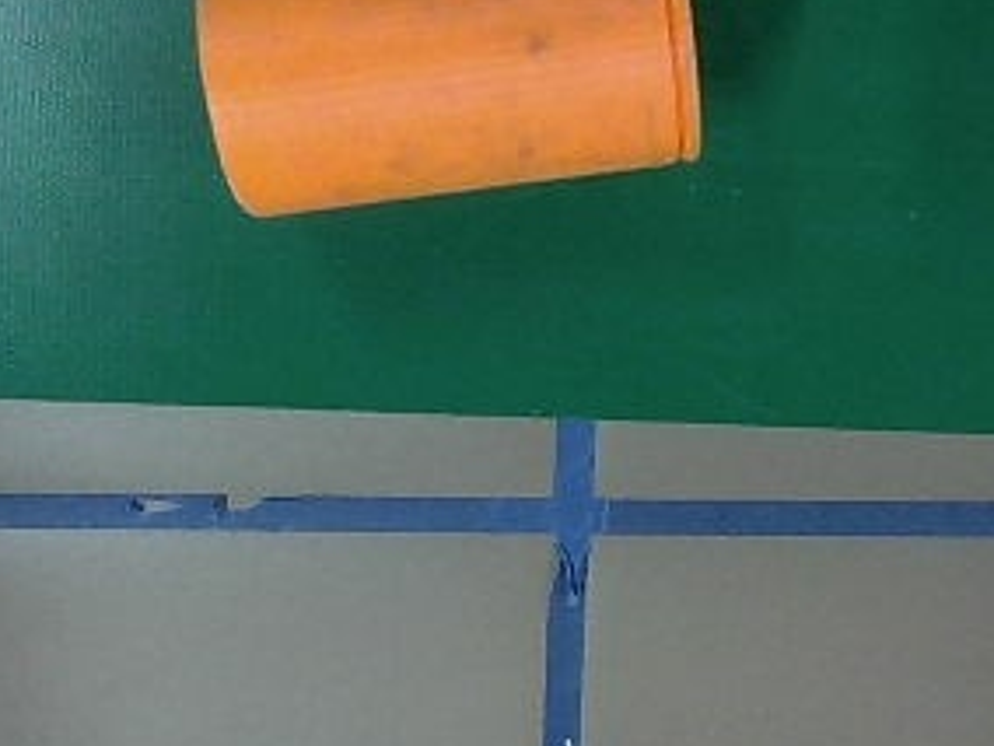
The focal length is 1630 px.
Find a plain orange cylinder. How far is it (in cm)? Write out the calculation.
Pixel: (484, 54)
Opposite edges: (204, 90), (690, 27)
Apparent size = √((690 - 204)² + (90 - 27)²) = 490 px
Actual size ≈ 7.9 cm
Distance = focal length · actual size / apparent size = 1630 · 7.9 / 490 = 26.3 cm
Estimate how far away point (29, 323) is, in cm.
31.6
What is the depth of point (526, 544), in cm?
41.6
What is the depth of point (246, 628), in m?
0.42
